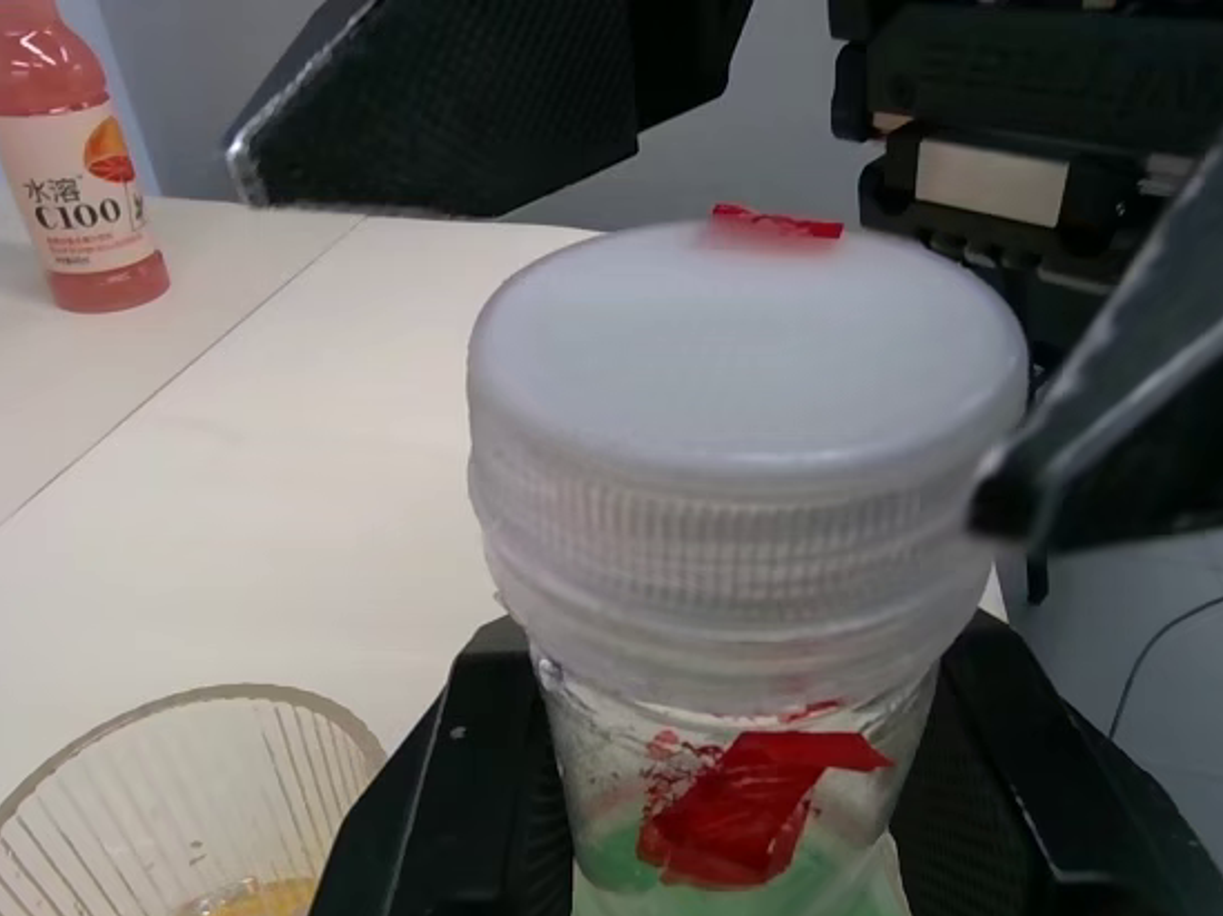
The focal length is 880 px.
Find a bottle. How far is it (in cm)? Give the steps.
Position in the image: (34, 76)
Opposite edges: (5, 171), (119, 125)
Size in the image = √((119 − 5)² + (171 − 125)²) = 123 px
Real size ≈ 6.1 cm
Depth = focal length × real size ÷ size in the image = 880 × 6.1 ÷ 123 = 43.6 cm
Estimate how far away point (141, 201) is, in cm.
49.8
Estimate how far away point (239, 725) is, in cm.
17.4
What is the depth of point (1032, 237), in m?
0.093
